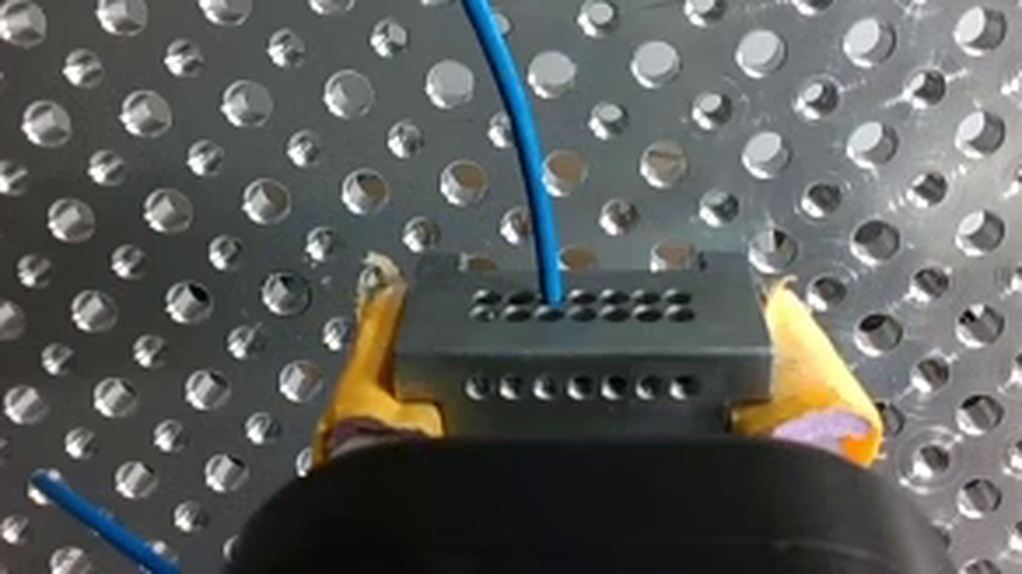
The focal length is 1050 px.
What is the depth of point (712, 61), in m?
0.201
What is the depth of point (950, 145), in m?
0.205
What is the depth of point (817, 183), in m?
0.209
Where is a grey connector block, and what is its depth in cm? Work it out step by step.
Position in the image: (635, 362)
Endpoints: (396, 348), (767, 343)
Span in pixels = √((767 − 396)² + (348 − 343)²) = 371 px
Real span ≈ 4.1 cm
Depth = focal length × real span ÷ span in pixels = 1050 × 4.1 ÷ 371 = 11.6 cm
